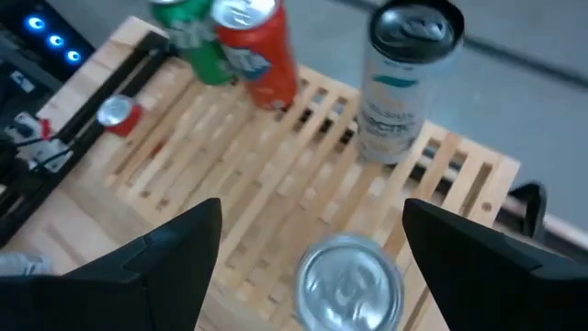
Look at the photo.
i need the depth for pixel column 487, row 161
28.8 cm
Along the camera's depth axis, how much farther is pixel column 50, row 54 than pixel column 476, row 279?
160.4 cm
Which object lies further away from the lens, pixel column 508, row 100 or pixel column 95, row 142?
pixel column 508, row 100
